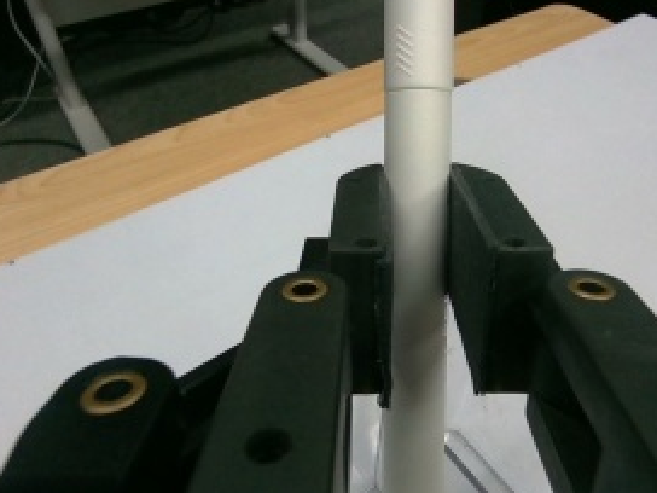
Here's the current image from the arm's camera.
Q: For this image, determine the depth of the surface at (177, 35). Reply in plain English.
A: The scene depth at the surface at (177, 35) is 1972 millimetres.
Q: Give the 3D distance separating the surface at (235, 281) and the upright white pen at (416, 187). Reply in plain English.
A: Measured point to point, the surface at (235, 281) and the upright white pen at (416, 187) are 199 millimetres apart.
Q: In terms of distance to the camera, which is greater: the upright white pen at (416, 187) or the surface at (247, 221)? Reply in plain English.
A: In this photo, of the upright white pen at (416, 187) and the surface at (247, 221), the more distant one is the surface at (247, 221).
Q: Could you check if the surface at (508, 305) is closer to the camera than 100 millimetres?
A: Yes.
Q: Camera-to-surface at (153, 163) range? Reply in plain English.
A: The camera sees the surface at (153, 163) at a depth of 378 millimetres.
